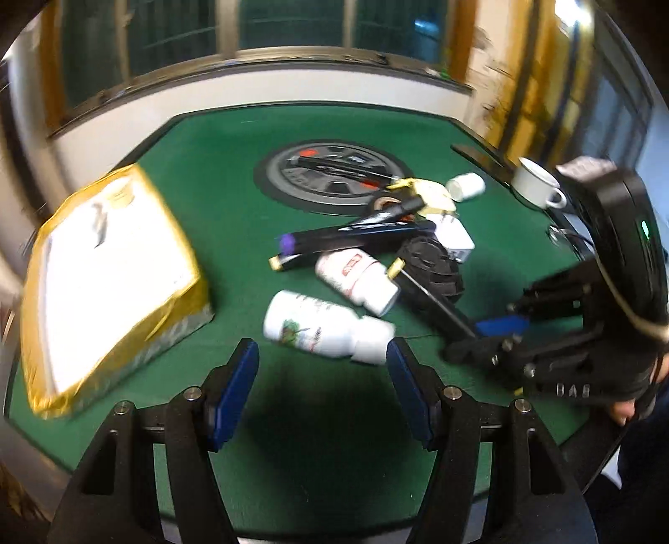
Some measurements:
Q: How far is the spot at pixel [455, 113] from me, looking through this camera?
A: 1.097 m
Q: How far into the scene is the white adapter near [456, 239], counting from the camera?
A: 0.220 m
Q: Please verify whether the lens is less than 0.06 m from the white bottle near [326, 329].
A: no
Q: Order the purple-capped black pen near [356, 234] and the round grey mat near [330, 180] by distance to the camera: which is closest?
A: the purple-capped black pen
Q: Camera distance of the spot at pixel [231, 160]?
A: 0.351 m
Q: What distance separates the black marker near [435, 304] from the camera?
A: 0.168 m
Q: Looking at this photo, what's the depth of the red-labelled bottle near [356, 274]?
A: 0.181 m
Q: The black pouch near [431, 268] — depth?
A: 0.187 m
